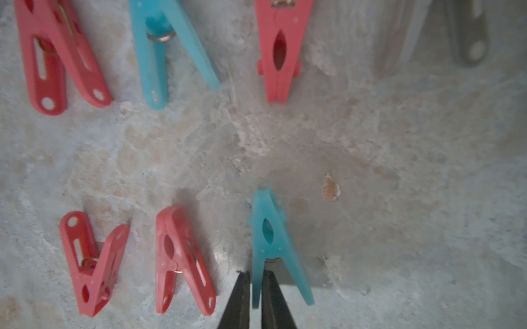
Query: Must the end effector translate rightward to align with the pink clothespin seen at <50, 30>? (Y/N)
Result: N
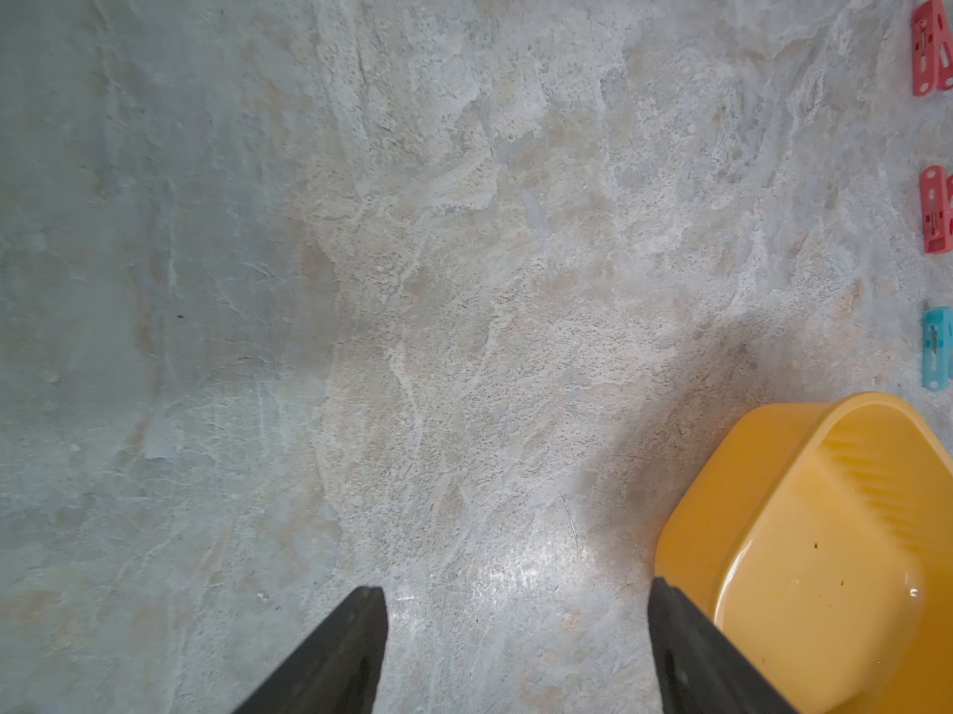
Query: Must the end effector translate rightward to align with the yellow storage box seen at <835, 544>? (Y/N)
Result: Y
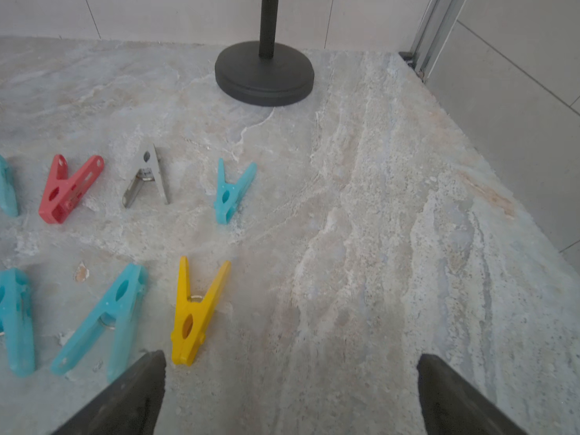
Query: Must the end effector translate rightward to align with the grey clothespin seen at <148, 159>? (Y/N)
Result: N
